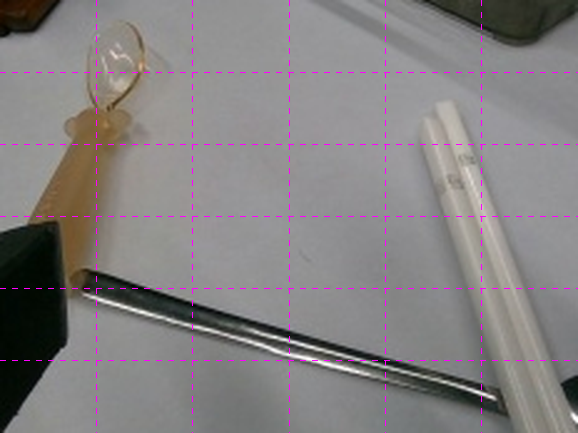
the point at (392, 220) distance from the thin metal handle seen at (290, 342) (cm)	5
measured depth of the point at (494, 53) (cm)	22
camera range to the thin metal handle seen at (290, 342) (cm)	15
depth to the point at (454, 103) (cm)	20
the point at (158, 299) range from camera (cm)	16
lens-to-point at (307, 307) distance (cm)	16
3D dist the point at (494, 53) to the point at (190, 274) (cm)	15
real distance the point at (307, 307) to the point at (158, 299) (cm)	4
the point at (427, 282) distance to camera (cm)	16
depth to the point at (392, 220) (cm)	17
